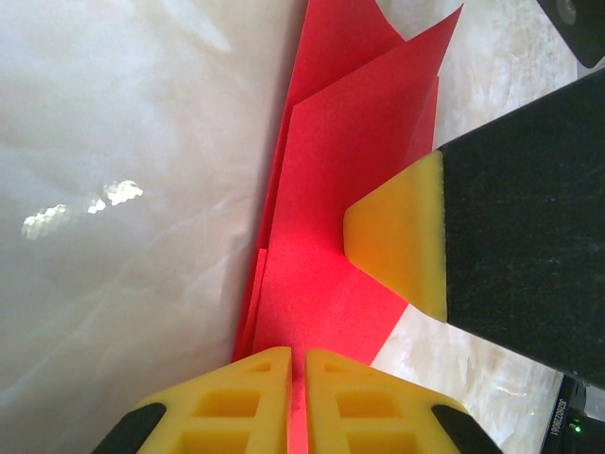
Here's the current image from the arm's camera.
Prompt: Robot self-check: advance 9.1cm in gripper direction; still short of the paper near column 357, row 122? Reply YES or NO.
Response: NO

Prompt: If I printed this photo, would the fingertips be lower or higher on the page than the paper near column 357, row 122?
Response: lower

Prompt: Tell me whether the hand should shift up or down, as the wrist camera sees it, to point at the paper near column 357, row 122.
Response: up

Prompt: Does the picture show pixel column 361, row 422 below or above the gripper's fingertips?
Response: below

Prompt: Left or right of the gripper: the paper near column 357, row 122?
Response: right

